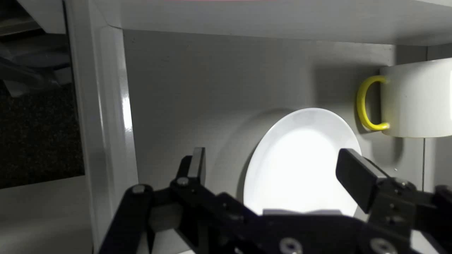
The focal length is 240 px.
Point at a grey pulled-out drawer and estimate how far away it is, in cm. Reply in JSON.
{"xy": [197, 77], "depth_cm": 24.4}
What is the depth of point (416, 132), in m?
0.315
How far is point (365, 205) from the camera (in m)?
0.128
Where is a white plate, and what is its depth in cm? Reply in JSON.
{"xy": [300, 165], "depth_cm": 30.7}
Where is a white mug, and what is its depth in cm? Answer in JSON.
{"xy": [417, 99], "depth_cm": 30.8}
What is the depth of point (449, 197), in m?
0.104
